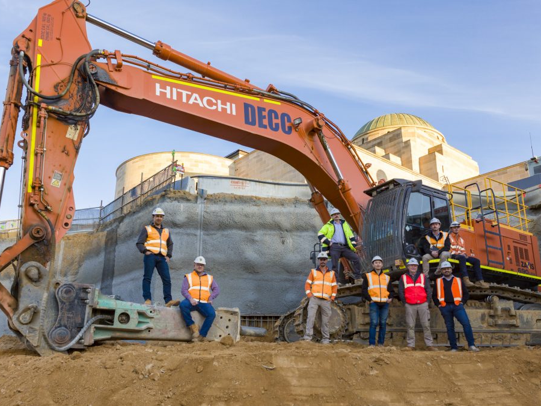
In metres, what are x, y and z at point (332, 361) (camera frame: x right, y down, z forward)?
(0.77, 1.98, 7.07)

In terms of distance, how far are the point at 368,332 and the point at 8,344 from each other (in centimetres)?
575

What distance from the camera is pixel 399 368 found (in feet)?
24.0

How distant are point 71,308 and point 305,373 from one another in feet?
10.1

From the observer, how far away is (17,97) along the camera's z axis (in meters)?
7.68

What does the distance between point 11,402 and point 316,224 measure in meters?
12.0

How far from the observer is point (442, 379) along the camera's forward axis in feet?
24.4

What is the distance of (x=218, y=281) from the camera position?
617 inches

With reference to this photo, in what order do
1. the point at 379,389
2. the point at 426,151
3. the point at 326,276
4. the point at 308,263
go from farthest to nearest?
the point at 426,151 > the point at 308,263 > the point at 326,276 > the point at 379,389

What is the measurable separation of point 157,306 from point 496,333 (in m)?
6.27

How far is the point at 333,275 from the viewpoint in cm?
943

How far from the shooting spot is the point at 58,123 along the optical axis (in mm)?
7800

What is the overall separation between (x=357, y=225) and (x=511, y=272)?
130 inches

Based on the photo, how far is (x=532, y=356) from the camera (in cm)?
854

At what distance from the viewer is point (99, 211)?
781 inches

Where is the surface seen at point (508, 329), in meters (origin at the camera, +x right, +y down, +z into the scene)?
(4.40, 2.35, 10.50)

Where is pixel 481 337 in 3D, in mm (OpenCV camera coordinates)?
(3811, 2429, 10243)

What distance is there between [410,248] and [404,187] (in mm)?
1106

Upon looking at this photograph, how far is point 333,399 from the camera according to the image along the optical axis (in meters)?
6.53

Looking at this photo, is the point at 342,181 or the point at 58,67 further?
the point at 342,181

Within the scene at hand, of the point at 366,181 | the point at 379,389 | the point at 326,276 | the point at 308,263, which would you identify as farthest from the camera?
the point at 308,263

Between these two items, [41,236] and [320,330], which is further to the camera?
[320,330]
